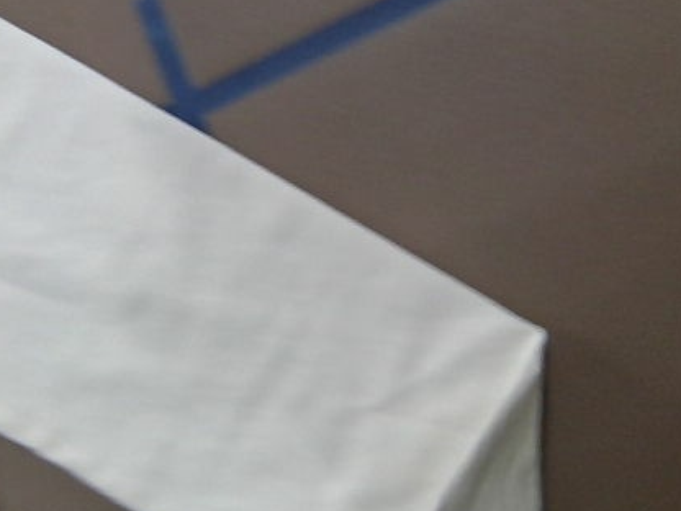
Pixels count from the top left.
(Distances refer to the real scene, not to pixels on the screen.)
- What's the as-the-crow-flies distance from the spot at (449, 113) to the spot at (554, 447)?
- 0.123 m
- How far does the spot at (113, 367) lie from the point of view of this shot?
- 0.296 m
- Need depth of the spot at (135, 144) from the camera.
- 0.291 m
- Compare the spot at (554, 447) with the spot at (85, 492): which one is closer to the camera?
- the spot at (554, 447)
